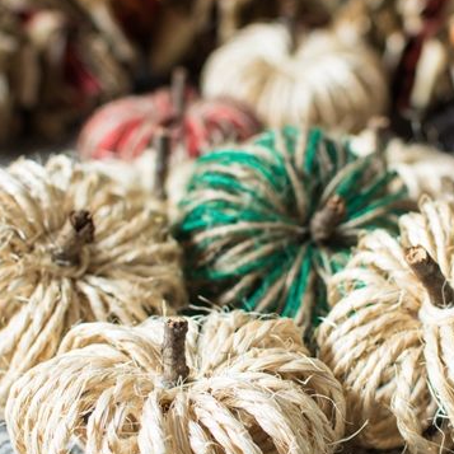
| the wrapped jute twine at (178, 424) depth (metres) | 0.367 |
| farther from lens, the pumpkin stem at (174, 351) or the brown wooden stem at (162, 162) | brown wooden stem |
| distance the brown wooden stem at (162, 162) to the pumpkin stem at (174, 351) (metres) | 0.104 |
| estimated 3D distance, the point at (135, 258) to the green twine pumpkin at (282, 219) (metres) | 0.040 |
